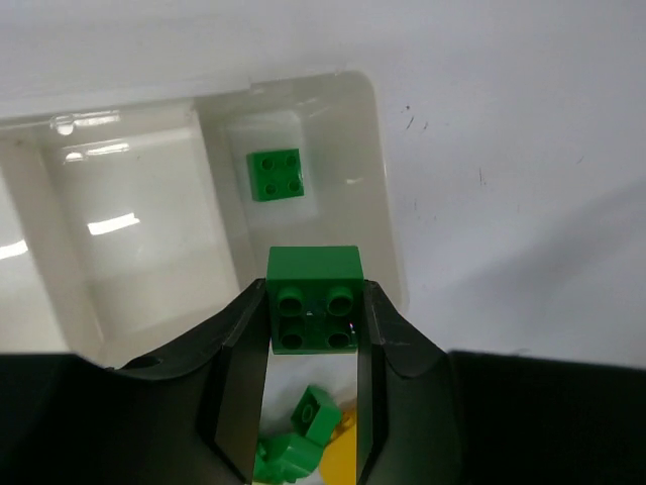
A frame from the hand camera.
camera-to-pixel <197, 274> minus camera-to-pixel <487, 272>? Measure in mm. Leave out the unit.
-98
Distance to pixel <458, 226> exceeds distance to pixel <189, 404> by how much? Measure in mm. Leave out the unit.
278
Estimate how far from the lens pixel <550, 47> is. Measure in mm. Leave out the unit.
346
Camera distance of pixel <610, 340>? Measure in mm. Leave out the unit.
452
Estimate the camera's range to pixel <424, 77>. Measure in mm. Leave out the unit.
307
